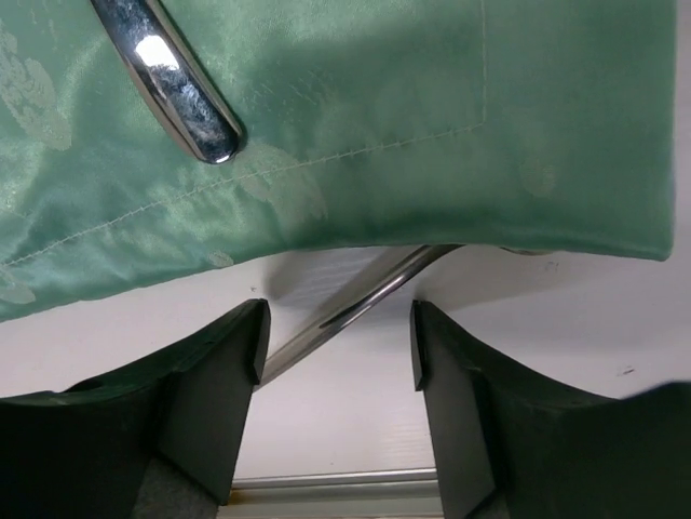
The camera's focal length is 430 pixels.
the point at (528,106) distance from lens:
0.088 meters
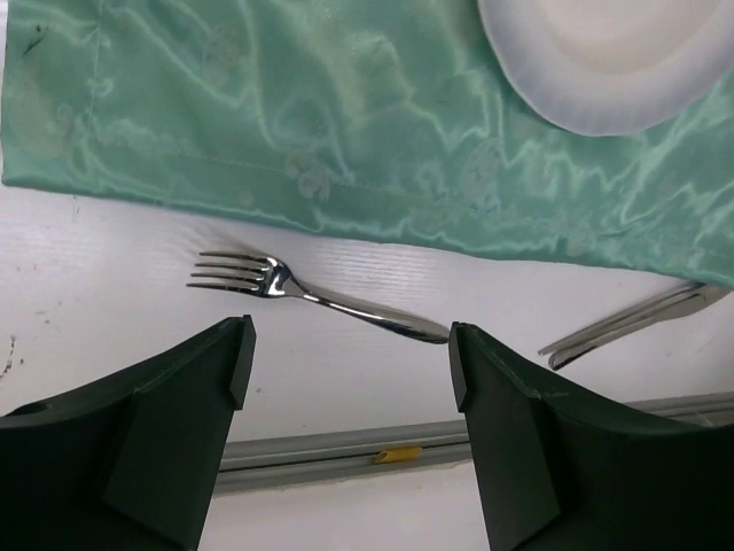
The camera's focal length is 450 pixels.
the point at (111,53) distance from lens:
0.187 meters
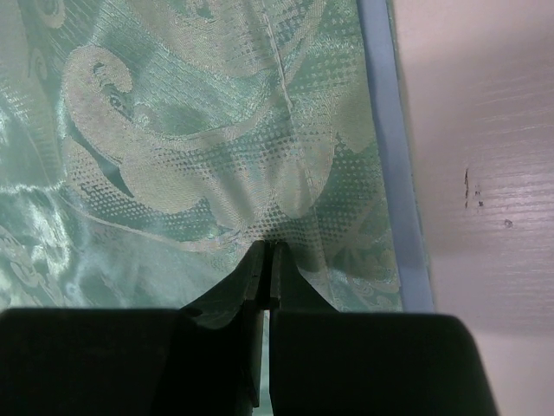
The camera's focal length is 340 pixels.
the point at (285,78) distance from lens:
0.106 meters
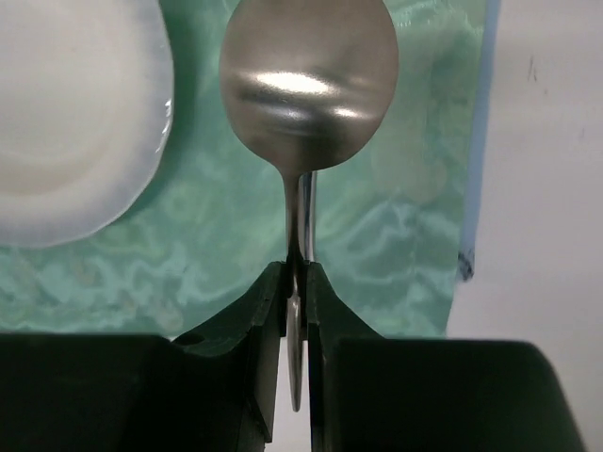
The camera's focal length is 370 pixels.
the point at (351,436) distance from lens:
0.030 meters
